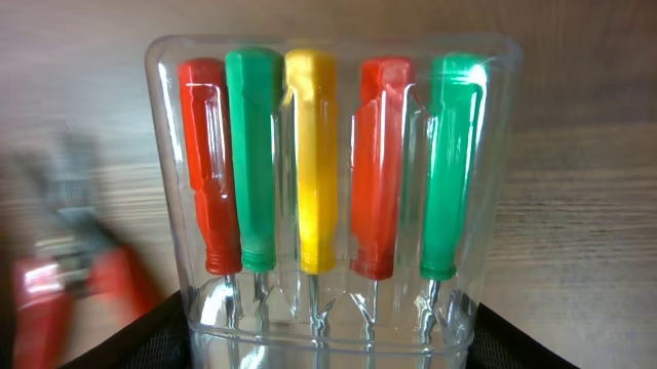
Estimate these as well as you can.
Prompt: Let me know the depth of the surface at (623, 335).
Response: 0.135 metres

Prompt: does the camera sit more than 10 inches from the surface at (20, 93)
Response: no

